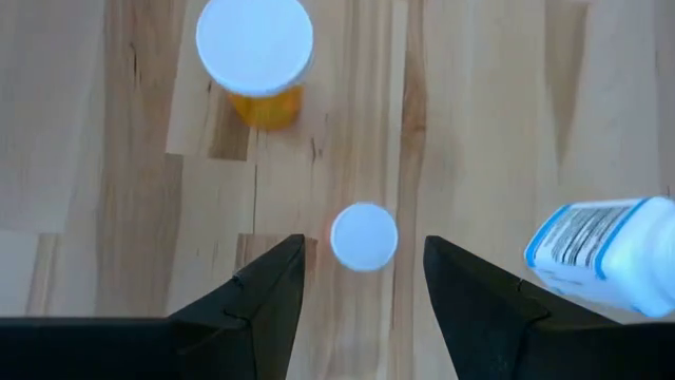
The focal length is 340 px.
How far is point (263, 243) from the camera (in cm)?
18.6
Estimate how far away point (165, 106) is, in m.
0.188
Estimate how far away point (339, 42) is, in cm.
20.5
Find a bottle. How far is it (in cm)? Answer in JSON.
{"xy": [601, 247], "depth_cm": 15.4}
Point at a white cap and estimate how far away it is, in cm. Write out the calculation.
Pixel: (254, 32)
Opposite edges: (197, 48), (311, 48)
Span in pixels = 311 − 197 = 114 px
Actual span ≈ 4.3 cm
Depth = focal length × actual span / span in pixels = 340 × 4.3 / 114 = 12.8 cm
